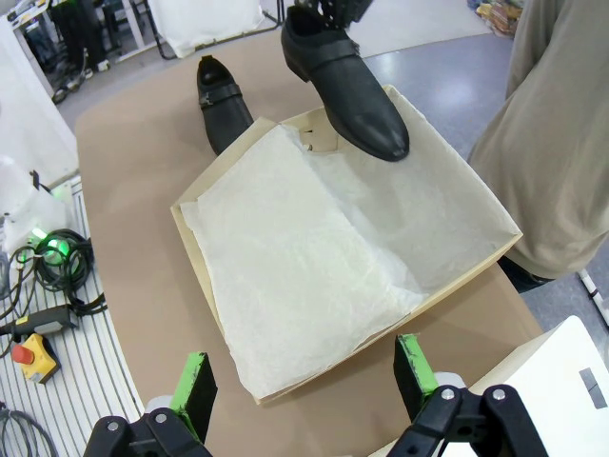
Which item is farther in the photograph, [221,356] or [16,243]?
[16,243]

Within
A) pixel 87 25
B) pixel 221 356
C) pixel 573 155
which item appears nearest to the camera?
pixel 573 155

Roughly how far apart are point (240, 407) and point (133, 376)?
0.186 meters

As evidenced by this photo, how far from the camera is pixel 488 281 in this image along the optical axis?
465mm

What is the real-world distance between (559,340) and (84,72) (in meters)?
3.098

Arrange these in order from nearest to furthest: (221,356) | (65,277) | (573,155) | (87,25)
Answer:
(573,155) < (221,356) < (65,277) < (87,25)

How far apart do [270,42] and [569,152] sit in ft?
2.407

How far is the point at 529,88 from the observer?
0.391 m

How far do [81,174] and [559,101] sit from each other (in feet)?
3.089

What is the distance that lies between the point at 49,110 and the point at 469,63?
220.9 centimetres

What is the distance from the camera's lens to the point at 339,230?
369 mm

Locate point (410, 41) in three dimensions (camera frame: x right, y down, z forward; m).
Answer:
(0.719, -1.279, 1.913)

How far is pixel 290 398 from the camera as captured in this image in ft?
1.431

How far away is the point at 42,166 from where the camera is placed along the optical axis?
83.0cm

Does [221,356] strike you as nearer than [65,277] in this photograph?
Yes

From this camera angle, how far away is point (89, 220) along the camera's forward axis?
2.083ft

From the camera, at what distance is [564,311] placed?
1126 mm

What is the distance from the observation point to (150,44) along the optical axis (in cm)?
220.0

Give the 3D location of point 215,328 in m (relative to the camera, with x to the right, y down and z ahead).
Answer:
(-0.125, 0.133, 0.497)

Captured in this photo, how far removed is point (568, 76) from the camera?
307mm

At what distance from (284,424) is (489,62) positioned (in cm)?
232.1

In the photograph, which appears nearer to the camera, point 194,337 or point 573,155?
point 573,155

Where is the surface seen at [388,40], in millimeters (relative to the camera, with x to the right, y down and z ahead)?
(572, -1272, 1921)
